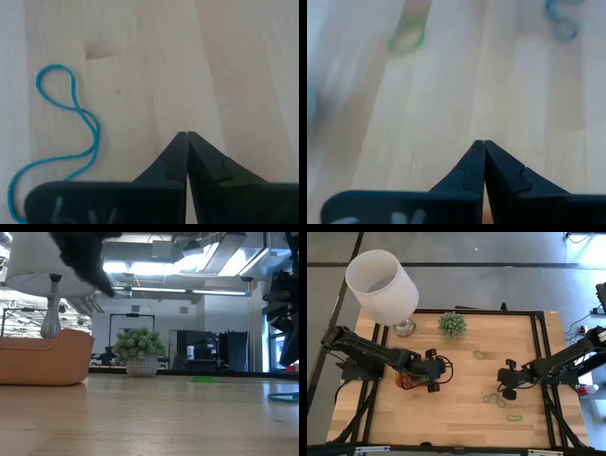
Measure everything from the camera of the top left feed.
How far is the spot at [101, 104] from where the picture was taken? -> 0.156 m.
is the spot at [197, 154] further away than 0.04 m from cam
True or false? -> True.
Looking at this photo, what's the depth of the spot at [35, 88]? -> 0.162 m.
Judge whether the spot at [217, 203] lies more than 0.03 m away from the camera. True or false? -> True.
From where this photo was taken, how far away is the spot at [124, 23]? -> 0.166 m.
